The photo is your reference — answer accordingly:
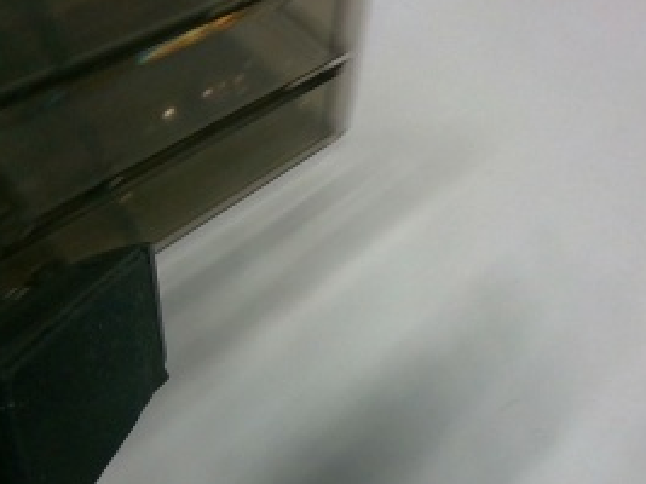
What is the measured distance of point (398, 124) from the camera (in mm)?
198

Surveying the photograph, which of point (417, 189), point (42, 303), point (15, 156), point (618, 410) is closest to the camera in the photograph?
point (42, 303)

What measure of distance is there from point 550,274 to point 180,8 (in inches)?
5.33

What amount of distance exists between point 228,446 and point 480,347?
0.077m

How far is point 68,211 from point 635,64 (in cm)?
24.2

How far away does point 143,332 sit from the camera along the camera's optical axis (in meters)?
0.084

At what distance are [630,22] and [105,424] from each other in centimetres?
28.6

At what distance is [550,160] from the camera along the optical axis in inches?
7.73

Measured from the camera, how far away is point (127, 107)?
0.117m

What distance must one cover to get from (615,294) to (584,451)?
0.056 metres

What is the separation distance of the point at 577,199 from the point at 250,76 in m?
0.127

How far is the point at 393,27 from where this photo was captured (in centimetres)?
22.6

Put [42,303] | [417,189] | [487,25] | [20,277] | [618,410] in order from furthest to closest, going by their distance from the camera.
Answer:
[487,25] > [417,189] > [618,410] > [20,277] > [42,303]

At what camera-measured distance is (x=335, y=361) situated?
0.150 m

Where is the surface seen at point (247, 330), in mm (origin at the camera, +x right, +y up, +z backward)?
(-21, -25, -153)

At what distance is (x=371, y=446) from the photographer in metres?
0.140

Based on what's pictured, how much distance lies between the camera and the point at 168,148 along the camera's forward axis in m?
0.135

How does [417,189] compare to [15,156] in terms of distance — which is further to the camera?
[417,189]

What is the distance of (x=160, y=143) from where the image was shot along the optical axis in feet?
0.432

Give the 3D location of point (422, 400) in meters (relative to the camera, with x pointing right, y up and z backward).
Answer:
(0.028, -0.045, -0.147)

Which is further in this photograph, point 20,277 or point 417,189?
point 417,189

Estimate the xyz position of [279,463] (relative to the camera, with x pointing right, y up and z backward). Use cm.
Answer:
(-1.1, -5.7, -13.6)

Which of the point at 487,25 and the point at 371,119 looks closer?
the point at 371,119
